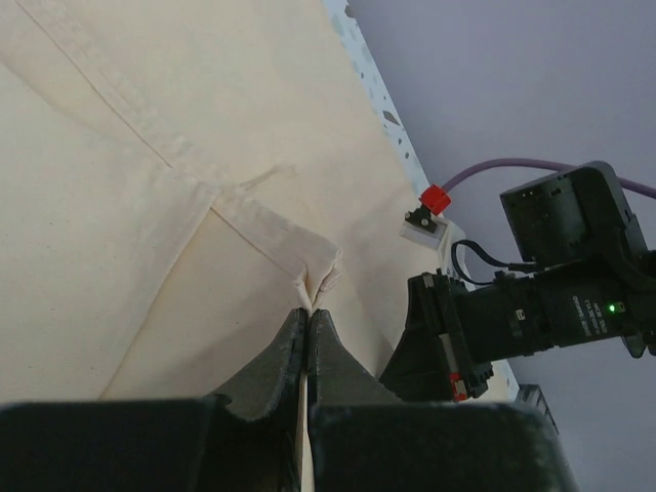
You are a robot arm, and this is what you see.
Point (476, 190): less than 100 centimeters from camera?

yes

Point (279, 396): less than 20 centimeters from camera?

yes

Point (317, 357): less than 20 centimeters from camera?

yes

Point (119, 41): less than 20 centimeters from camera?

no

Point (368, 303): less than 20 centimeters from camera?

no

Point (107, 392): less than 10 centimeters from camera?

no

